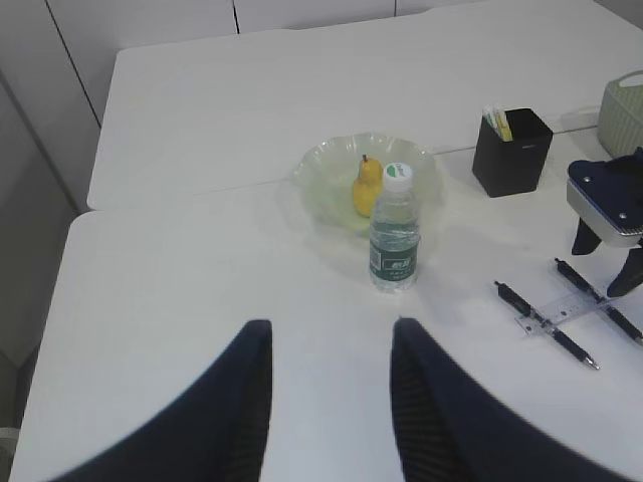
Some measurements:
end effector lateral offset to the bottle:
Right 74 millimetres
